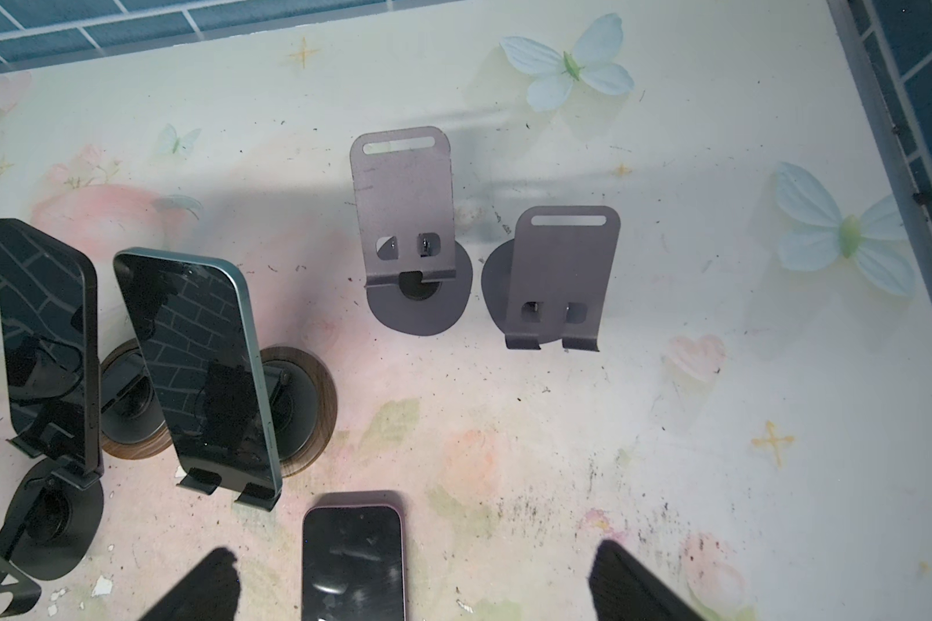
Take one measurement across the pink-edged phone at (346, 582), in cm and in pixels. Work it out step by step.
Physical span ≈ 7.1 cm
Opposite edges: (301, 582), (405, 582)
Apparent span = 405 − 301 = 104 px
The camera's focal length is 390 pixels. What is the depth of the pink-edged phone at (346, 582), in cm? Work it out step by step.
Distance = focal length × physical span ÷ apparent span = 390 × 7.1 ÷ 104 = 26.6 cm
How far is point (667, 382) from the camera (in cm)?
27.8
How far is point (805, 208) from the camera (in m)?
0.29
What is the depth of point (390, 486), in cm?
28.5
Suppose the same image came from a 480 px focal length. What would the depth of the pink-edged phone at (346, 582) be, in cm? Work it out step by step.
Distance = focal length × physical span ÷ apparent span = 480 × 7.1 ÷ 104 = 32.8 cm
